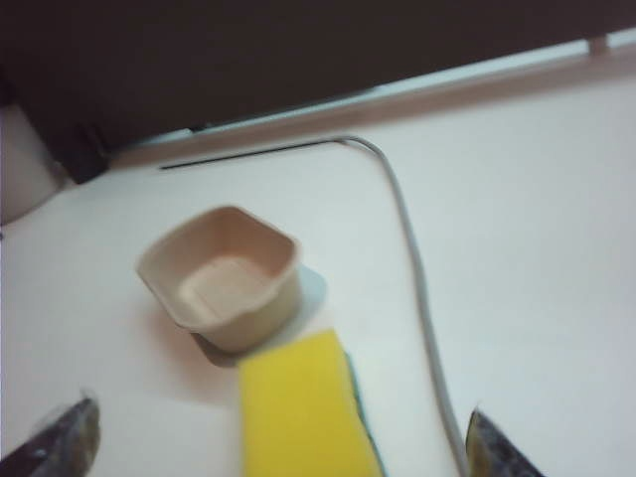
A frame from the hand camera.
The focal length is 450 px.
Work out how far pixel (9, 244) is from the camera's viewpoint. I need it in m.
approximately 0.796 metres

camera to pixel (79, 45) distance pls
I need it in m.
approximately 0.838 metres

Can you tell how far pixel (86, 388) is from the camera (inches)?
approximately 15.4 inches

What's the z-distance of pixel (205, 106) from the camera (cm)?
approximately 85.0 centimetres

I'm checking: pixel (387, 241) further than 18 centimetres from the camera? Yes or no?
yes

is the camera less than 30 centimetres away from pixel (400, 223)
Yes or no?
no

